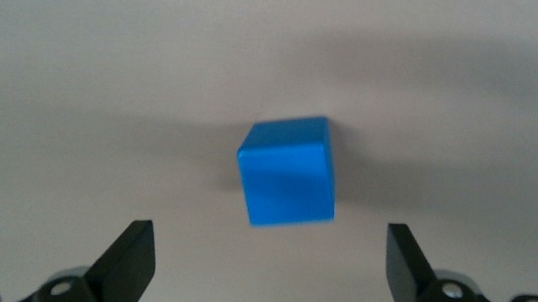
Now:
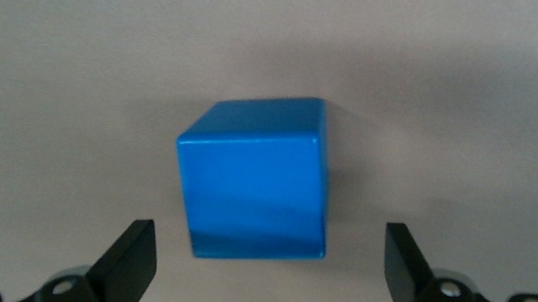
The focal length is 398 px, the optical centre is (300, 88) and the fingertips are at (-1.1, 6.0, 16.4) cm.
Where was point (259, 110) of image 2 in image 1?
[284, 127]
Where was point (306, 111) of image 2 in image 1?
[315, 126]
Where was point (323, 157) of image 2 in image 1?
[328, 160]
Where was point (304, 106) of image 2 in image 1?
[314, 123]
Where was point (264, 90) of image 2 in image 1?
[284, 112]
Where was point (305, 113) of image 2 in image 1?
[315, 128]
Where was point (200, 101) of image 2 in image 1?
[242, 123]
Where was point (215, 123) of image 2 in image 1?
[257, 139]
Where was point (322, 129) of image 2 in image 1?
[326, 139]
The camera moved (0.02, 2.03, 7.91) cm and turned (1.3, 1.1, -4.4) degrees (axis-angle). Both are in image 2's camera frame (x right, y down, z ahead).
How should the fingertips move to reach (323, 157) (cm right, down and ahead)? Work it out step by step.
In image 1: (328, 160)
Lens distortion: small, but there's too little parallax to triangulate reliably
Estimated depth ≈ 14.4 cm
Right of the camera = (x - centre x) * depth / focal length = (323 - 300) * 14.4 / 398 = 0.8 cm
Down from the camera = (y - centre y) * depth / focal length = (157 - 88) * 14.4 / 398 = 2.5 cm
Offset = (right, down, depth) - fingertips = (0.8, 2.5, 14.4) - (-1.1, 6.0, 16.4) = (1.9, -3.5, -2.0) cm
Between the fingers? no
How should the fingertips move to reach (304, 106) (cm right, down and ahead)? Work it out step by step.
In image 1: (314, 123)
Lens distortion: small
Without the rotation = (314, 123) rotated by (-1.3, -1.1, 4.4) degrees = (303, 133)
Parallax in y = 133 - 106 = 27 px
Pixels from centre = 133 - 88 = 45 px
Depth = (focal length * move down - pixels from centre * move ahead) / parallax = (398 * 2.03 - 45 * 7.91) / 27 = (807.94 - 355.95) / 27 = 451.99 / 27 = 16.7 cm
Right of the camera = (x - centre x) * depth / focal length = (304 - 300) * 16.7 / 398 = 0.2 cm
Down from the camera = (y - centre y) * depth / focal length = (106 - 88) * 16.7 / 398 = 0.8 cm
Offset = (right, down, depth) - fingertips = (0.2, 0.8, 16.7) - (-1.1, 6.0, 16.4) = (1.3, -5.2, 0.3) cm
Between the fingers? no
